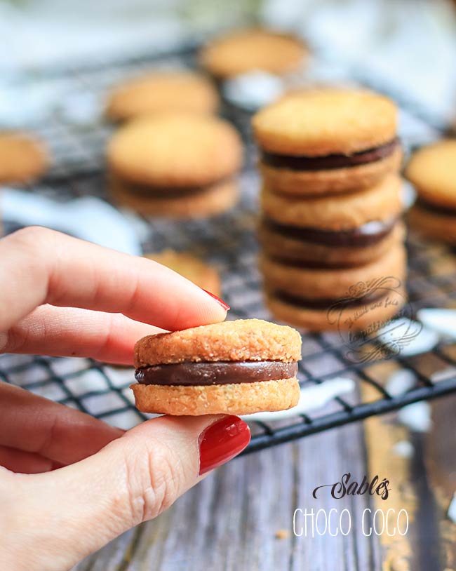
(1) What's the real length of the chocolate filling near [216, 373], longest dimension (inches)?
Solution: Maybe 1.5 in.
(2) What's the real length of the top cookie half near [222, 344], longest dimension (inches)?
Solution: Maybe 1.6 in.
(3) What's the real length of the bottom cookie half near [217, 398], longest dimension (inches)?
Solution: Maybe 1.6 in.
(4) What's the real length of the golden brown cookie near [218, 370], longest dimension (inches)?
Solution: Maybe 1.6 in.
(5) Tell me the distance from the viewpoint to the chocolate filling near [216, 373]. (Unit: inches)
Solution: 10.5 in, roughly.
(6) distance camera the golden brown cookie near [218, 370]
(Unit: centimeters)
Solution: The camera is 26.7 cm from the golden brown cookie near [218, 370].
